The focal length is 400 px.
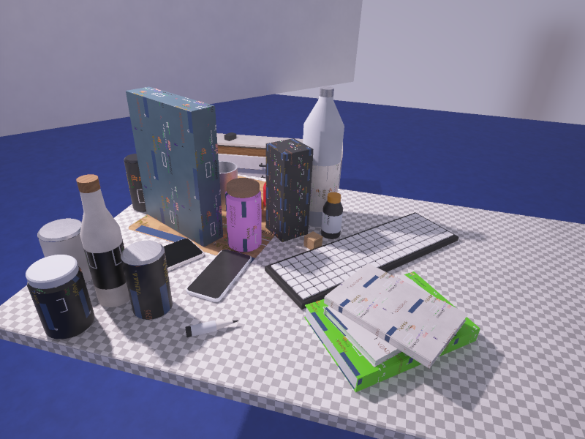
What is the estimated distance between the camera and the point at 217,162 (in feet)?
2.62

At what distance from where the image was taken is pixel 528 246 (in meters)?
0.90

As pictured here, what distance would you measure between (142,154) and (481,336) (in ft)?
2.48

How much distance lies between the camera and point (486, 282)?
78.8 cm

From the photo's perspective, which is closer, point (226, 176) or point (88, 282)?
point (88, 282)

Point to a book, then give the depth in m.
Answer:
[398, 313], 0.624 m

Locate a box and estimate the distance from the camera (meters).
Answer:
(178, 162), 0.795 meters

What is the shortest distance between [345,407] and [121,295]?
1.363 ft

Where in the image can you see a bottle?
(102, 244)

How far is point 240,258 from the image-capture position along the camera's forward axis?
2.667ft

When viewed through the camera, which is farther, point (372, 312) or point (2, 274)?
point (2, 274)

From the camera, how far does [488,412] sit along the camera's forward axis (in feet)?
1.79

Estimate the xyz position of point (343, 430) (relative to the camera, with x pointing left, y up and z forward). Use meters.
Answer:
(-0.169, -0.703, 1.329)

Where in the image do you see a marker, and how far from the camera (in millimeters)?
[206,327], 640 millimeters

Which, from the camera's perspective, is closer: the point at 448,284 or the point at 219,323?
the point at 219,323

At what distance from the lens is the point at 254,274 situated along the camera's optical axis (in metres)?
0.79

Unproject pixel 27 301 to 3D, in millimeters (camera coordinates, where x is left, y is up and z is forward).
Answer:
(463, -144, 697)

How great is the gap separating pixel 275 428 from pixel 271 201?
86.2 centimetres

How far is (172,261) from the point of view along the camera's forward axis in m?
0.80

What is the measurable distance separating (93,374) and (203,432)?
494mm

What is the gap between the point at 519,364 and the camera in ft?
2.02
